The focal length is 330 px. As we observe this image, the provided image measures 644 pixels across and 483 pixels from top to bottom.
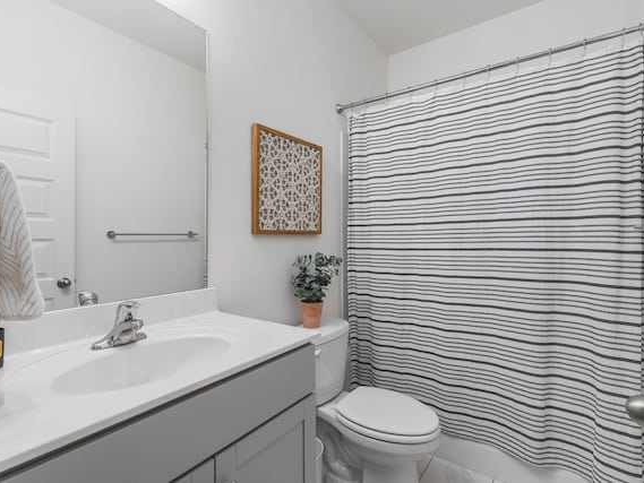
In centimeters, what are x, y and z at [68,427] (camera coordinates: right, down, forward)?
(-39, 28, 51)

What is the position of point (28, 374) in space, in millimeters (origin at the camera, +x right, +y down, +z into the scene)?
(-622, 283, 707)

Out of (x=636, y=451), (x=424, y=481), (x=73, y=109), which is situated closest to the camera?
(x=73, y=109)

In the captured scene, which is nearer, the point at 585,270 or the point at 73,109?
the point at 73,109

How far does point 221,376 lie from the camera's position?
0.71m

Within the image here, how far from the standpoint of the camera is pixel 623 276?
1.23 meters

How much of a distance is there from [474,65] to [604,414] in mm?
1952

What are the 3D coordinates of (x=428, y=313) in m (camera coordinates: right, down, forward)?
(0.54, 0.37, 1.70)

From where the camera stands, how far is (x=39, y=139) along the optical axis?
856 mm

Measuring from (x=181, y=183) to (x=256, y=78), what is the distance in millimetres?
597

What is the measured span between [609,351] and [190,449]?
146 centimetres

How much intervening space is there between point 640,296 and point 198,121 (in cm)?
172

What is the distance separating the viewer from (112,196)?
3.34 feet

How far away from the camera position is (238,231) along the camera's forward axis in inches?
54.1

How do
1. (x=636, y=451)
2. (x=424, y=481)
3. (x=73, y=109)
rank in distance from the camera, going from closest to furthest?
(x=73, y=109) < (x=636, y=451) < (x=424, y=481)

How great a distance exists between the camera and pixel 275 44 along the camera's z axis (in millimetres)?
1540

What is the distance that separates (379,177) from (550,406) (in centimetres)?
131

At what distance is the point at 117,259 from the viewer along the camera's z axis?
3.35 ft

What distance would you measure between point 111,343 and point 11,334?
21cm

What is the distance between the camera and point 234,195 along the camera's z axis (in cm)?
136

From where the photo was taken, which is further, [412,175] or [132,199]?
[412,175]

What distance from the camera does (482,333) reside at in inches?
60.8

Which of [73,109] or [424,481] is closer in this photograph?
[73,109]
